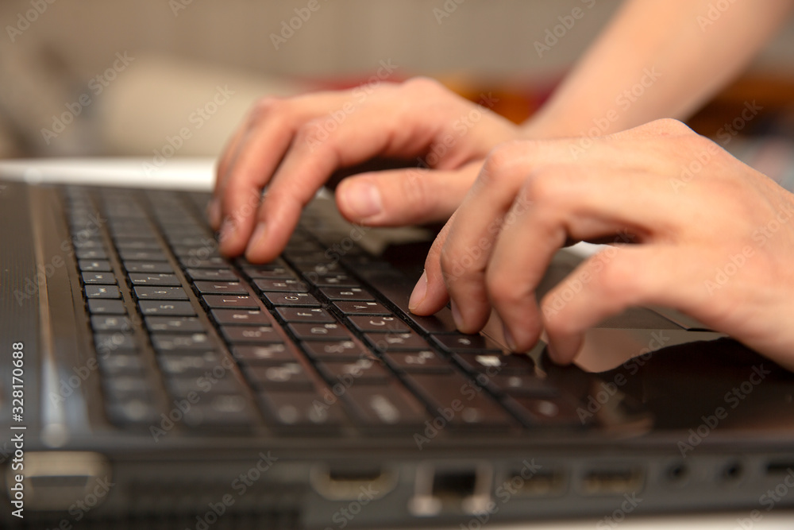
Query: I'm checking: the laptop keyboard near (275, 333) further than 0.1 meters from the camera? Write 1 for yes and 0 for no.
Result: 1
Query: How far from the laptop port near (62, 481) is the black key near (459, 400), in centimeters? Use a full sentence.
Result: The laptop port near (62, 481) lies at a distance from the black key near (459, 400) of about 8.1 centimeters.
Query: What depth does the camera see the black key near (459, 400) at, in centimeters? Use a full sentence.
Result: Relative to the camera, the black key near (459, 400) sits at a depth of 23.2 centimeters.
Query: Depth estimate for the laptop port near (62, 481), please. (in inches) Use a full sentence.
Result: The laptop port near (62, 481) is at a depth of 8.1 inches.
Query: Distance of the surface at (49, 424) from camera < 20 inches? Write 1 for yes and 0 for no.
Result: 1
